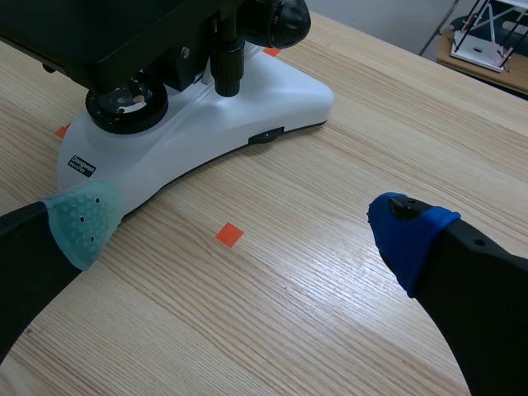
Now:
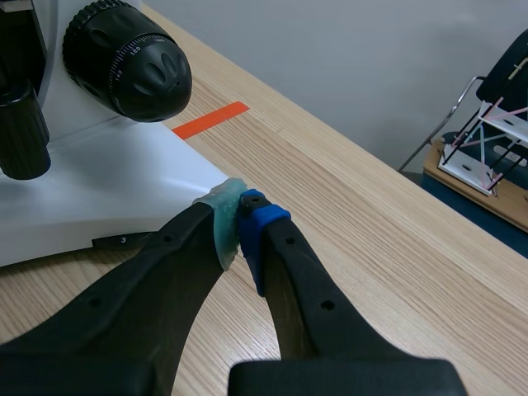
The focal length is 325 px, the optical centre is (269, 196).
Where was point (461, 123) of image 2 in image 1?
[469, 6]
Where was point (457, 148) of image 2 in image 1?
[467, 33]
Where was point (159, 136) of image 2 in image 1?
[268, 61]
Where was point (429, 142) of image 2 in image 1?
[438, 33]
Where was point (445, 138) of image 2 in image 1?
[453, 25]
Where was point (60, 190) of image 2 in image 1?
[232, 105]
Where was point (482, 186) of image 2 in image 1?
[494, 65]
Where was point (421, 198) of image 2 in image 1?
[449, 76]
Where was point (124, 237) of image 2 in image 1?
[267, 133]
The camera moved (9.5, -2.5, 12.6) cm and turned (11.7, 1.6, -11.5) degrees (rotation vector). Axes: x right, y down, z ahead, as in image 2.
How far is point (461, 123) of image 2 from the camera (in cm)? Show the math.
Same point in image 1: (469, 6)
Lens distortion: small
Without the rotation = (469, 6) rotated by (-11.7, -1.6, 11.5) degrees = (466, 126)
Shift in x = 466 - 461 = 5 px, too small to triangulate
Depth by eye ≈ 110.0 cm
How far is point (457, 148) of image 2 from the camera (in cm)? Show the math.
Same point in image 1: (467, 33)
Lens distortion: small
Without the rotation = (467, 33) rotated by (-11.7, -1.6, 11.5) degrees = (463, 148)
Shift in x = 463 - 457 = 6 px, too small to triangulate
Depth by eye ≈ 94.6 cm
